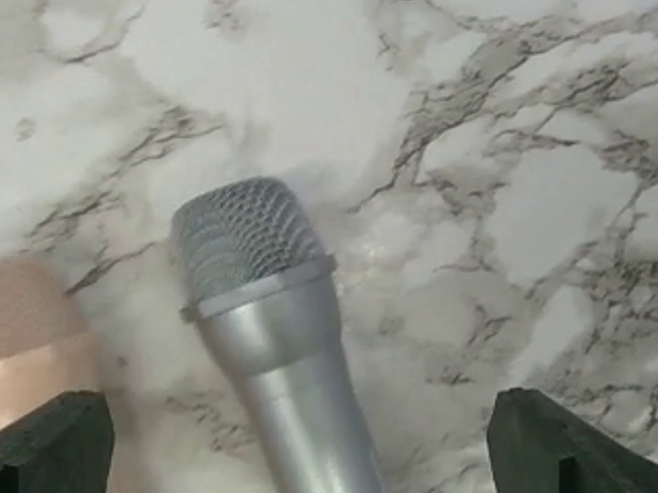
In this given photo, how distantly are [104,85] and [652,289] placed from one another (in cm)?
20.4

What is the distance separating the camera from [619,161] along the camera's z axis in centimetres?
29.0

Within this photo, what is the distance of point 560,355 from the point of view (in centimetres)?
28.1

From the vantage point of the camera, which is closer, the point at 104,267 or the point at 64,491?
the point at 64,491

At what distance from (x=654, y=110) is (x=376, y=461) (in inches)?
6.32

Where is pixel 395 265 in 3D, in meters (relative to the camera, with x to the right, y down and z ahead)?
(0.023, 0.007, 0.281)

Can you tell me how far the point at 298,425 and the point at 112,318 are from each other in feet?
0.26

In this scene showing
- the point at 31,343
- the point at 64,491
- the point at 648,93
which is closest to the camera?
the point at 64,491

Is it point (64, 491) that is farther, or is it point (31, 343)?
point (31, 343)

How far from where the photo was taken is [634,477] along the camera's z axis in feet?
0.31

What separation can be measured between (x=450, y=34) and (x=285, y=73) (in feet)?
0.20

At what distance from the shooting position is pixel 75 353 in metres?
0.24

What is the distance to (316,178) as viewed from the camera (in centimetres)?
28.2

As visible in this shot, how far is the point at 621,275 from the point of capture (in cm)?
28.6

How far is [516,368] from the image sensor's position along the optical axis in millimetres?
280

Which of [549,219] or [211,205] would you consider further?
[549,219]

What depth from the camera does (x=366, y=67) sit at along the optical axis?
28.7 centimetres

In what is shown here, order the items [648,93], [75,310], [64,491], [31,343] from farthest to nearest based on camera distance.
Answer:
1. [648,93]
2. [75,310]
3. [31,343]
4. [64,491]

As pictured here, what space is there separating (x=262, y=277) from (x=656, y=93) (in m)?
0.16

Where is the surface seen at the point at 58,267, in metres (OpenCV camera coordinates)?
(-0.091, 0.007, 0.273)

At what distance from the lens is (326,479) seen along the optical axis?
0.24 meters

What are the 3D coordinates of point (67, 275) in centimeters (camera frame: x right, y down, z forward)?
(-8.8, 1.0, 27.3)

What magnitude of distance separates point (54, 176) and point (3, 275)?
5.5 cm
